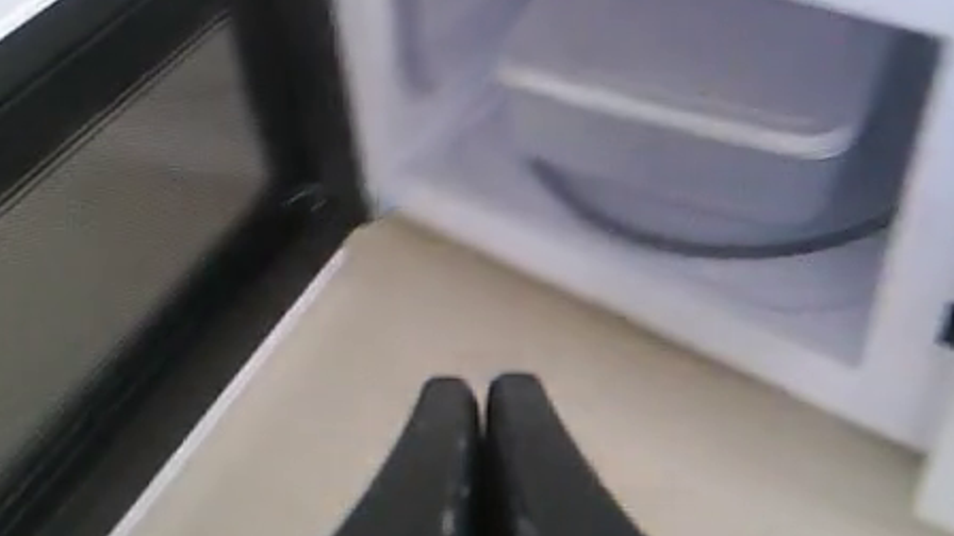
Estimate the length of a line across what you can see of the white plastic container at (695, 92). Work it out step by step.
Actual size ≈ 18.5 cm
Edge pixels: (506, 49), (858, 140)
Apparent size = √((858 - 506)² + (140 - 49)²) = 364 px
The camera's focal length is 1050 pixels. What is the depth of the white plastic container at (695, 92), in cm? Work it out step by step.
Depth = focal length × actual size / apparent size = 1050 × 18.5 / 364 = 53.4 cm
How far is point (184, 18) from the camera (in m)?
0.450
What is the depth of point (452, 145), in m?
0.627
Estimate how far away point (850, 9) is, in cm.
36.3
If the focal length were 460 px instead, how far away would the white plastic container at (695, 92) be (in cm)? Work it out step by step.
Depth = focal length × actual size / apparent size = 460 × 18.5 / 364 = 23.4 cm
